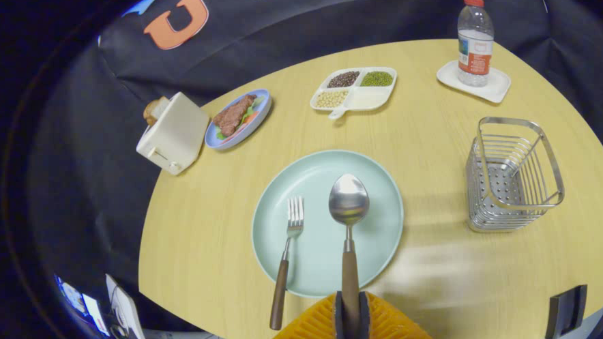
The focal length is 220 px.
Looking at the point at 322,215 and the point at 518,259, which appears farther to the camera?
the point at 322,215

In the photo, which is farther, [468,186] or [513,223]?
[468,186]

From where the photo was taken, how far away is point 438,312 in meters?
0.138

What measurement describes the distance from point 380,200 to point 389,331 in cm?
18.7

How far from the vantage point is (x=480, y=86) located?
0.917ft

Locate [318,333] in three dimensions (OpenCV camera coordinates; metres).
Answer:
(0.002, 0.088, 0.076)

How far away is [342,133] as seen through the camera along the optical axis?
354mm

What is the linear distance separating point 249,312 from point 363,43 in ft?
2.930

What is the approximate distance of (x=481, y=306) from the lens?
4.59 inches

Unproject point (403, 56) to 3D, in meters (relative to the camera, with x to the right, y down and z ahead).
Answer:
(0.230, -0.349, 0.451)

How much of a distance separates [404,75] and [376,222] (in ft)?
1.197

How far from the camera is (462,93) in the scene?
0.966 ft

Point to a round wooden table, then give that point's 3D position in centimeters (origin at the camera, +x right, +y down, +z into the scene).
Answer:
(449, 275), at (14.3, 12.1, 15.7)

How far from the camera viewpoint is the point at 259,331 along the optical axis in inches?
8.42

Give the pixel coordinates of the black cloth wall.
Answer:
(122, 63)

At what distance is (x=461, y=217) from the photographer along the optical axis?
0.189 meters

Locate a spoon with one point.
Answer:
[348, 234]

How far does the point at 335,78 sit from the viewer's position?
0.455 metres

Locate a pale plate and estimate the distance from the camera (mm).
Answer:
(368, 172), 265 mm

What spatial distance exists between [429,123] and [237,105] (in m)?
0.447
